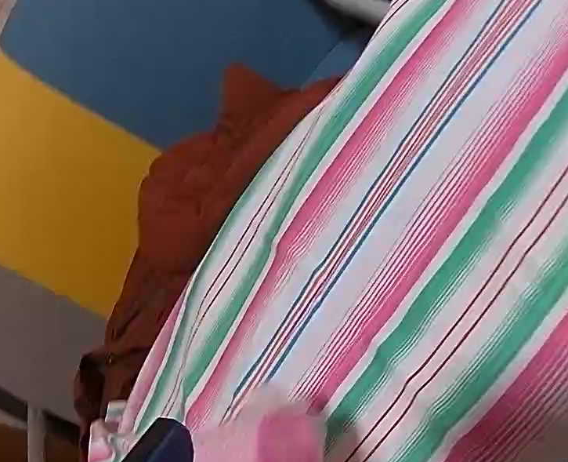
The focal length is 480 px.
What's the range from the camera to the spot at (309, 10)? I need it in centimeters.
Roughly 76.7 centimeters from the viewpoint.

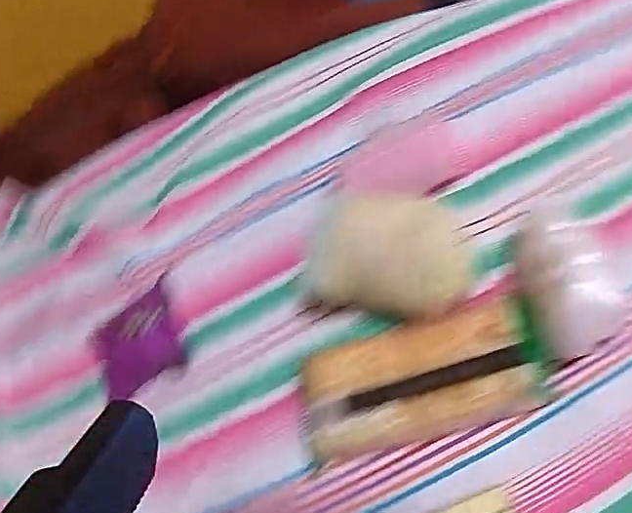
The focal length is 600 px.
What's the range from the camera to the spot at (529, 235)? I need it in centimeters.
Roughly 24.3 centimeters from the viewpoint.

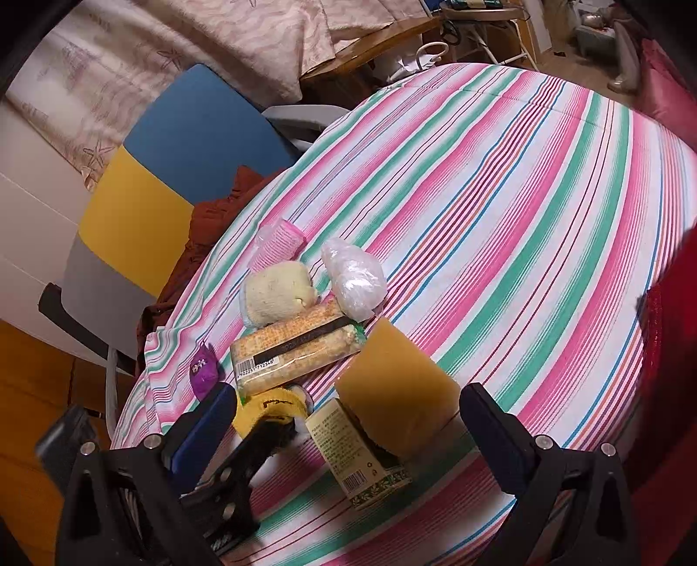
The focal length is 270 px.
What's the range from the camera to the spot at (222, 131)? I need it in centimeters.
Roughly 65.5 centimeters from the viewpoint.

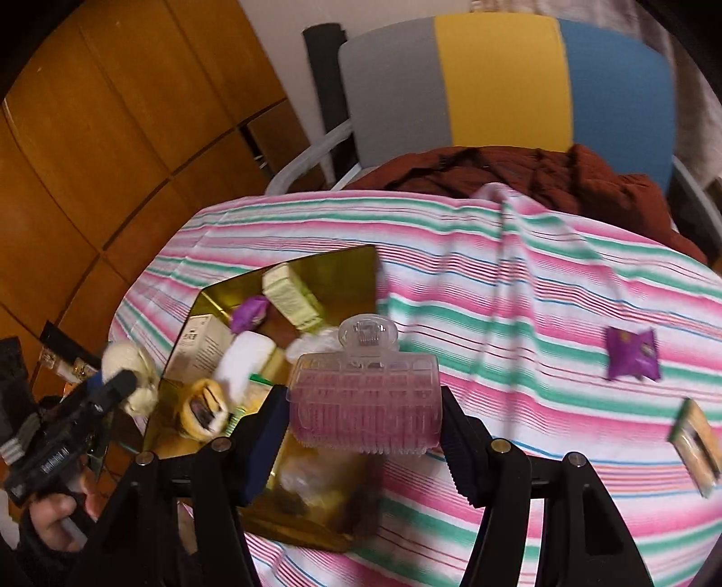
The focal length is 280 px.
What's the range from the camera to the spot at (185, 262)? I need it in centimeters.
Roughly 57.2 centimeters from the viewpoint.

